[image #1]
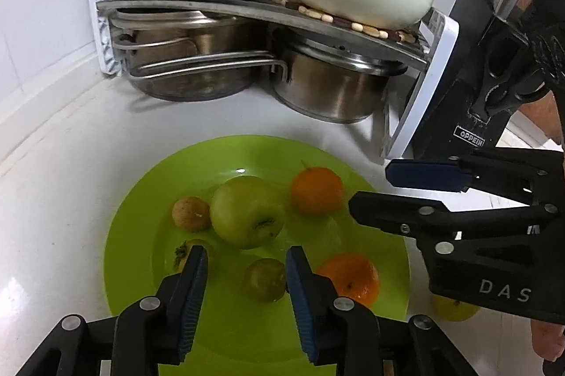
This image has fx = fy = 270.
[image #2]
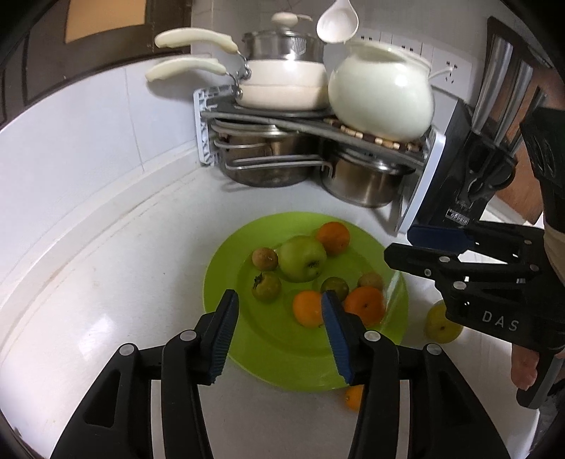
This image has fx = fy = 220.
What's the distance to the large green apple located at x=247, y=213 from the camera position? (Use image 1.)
16.3 cm

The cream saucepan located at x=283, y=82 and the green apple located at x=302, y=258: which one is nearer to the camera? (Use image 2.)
the green apple

